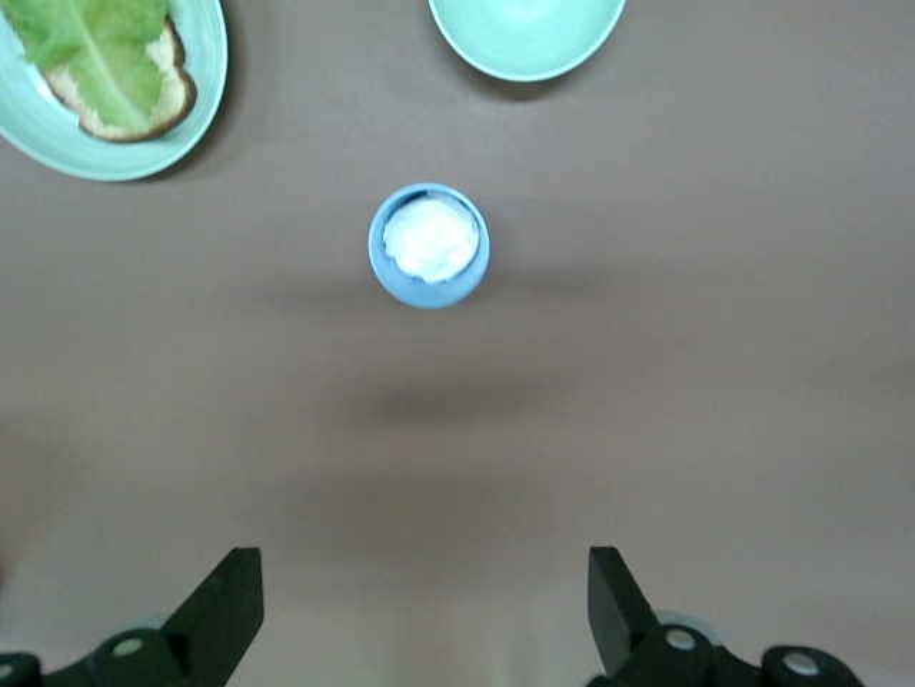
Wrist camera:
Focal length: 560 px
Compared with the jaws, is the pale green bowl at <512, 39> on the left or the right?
Right!

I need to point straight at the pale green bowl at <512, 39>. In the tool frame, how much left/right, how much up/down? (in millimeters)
You'd move 47 mm right and 270 mm up.

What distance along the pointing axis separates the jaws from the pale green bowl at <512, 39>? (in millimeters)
It's 269 mm.

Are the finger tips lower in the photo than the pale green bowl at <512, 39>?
Yes.

